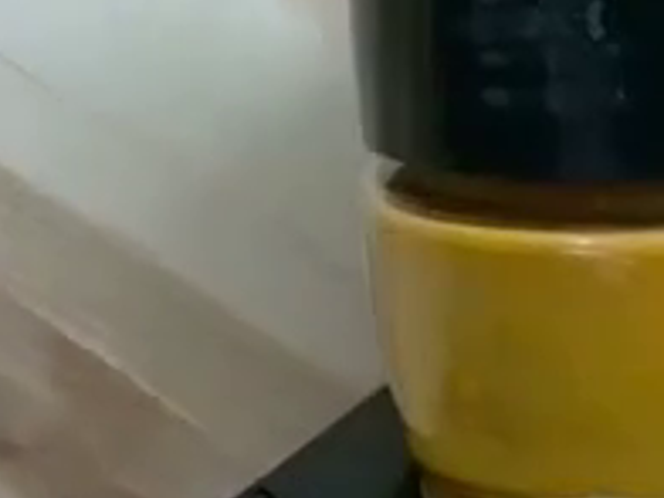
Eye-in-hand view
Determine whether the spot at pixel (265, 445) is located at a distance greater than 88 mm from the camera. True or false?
True
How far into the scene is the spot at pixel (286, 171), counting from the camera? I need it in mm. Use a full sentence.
Along the camera's viewing axis, the spot at pixel (286, 171) is 123 mm out.
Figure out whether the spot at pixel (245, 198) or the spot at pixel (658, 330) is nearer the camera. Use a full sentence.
Comparing the spot at pixel (658, 330) with the spot at pixel (245, 198), the nearer to the camera is the spot at pixel (658, 330).
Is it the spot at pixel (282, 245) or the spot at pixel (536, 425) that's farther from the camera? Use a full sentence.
Between the spot at pixel (282, 245) and the spot at pixel (536, 425), the object deeper in the scene is the spot at pixel (282, 245).
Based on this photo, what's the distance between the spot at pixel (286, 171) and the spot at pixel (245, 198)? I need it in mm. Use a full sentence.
Taking depth into account, the spot at pixel (286, 171) and the spot at pixel (245, 198) are 5 mm apart.
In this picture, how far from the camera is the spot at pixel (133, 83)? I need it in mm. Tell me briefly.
The depth of the spot at pixel (133, 83) is 124 mm.
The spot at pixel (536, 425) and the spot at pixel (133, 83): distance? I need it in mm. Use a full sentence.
The distance separating the spot at pixel (536, 425) and the spot at pixel (133, 83) is roughly 72 mm.
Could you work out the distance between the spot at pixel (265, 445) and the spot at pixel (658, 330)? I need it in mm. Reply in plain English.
Straight-line distance, the spot at pixel (265, 445) to the spot at pixel (658, 330): 75 mm.
